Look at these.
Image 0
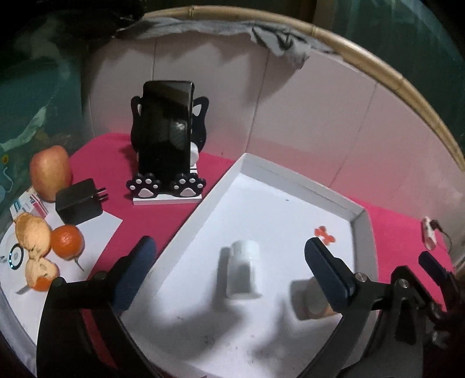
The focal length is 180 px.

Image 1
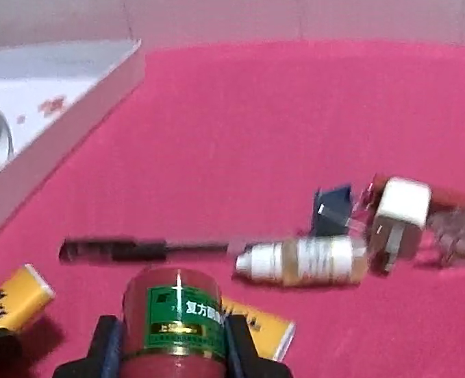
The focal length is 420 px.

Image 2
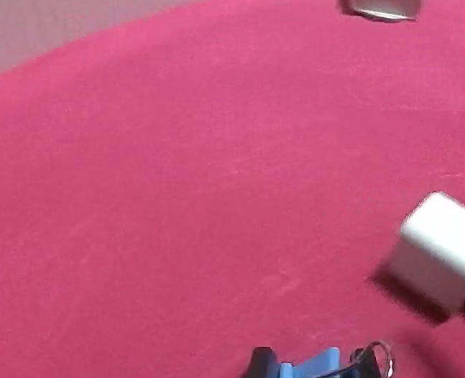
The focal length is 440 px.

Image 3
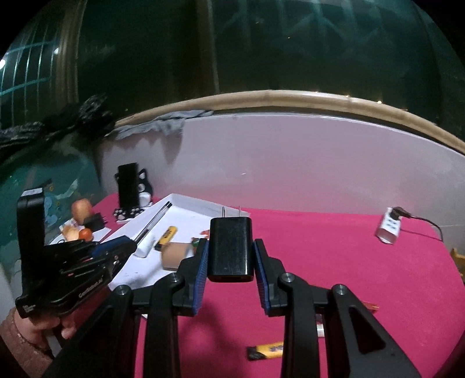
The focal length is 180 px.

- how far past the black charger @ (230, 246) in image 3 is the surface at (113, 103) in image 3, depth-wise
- 455 millimetres
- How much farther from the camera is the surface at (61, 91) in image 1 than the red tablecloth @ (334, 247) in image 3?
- 84 millimetres
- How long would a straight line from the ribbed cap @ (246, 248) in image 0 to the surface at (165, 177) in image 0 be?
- 138 millimetres
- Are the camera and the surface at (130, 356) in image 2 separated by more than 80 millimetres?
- Yes
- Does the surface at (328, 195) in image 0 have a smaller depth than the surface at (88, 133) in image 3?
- Yes
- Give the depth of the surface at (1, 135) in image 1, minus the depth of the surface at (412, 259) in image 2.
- 172 millimetres
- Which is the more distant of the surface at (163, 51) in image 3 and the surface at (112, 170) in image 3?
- The surface at (112, 170) in image 3
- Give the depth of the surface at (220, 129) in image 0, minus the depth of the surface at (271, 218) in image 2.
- 143 millimetres
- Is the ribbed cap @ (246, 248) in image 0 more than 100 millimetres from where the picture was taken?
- Yes
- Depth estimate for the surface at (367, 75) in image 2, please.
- 249 millimetres
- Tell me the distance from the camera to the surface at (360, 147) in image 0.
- 272 millimetres
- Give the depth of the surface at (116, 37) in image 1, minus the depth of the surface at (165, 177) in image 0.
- 242 millimetres
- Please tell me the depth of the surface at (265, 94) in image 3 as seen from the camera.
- 376 millimetres
